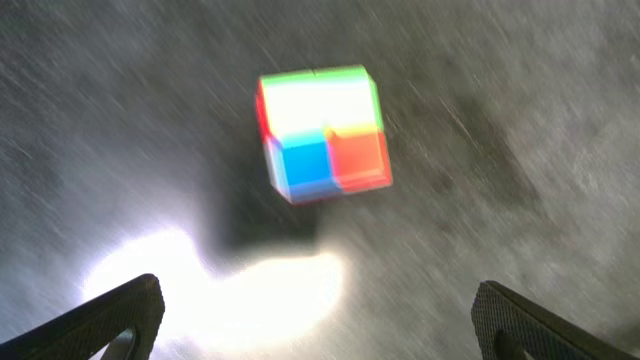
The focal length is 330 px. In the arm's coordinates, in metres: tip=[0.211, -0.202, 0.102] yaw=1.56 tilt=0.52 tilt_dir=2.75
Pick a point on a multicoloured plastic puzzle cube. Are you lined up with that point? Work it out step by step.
Multicoloured plastic puzzle cube: pixel (316, 104)
Where the gripper would land: (286, 232)
Error right in the picture ≈ 0.007 m
Error up in the picture ≈ 0.066 m
Picture right, in the arm's axes = (cos(yaw), sin(yaw)) = (cos(1.56), sin(1.56)) = (0.011, 1.000)
Picture up, in the arm's axes = (-sin(yaw), cos(yaw)) = (-1.000, 0.011)
Move = error right · picture right + error up · picture up = 0.007 · (0.011, 1.000) + 0.066 · (-1.000, 0.011) = (-0.066, 0.008) m
Goal = tip + move = (0.211, -0.202) + (-0.066, 0.008) = (0.145, -0.194) m
Distance to move = √((-0.066)² + 0.008²) = 0.066 m
Lined up (within 0.02 m)? 0.066 ≥ 0.02, so no
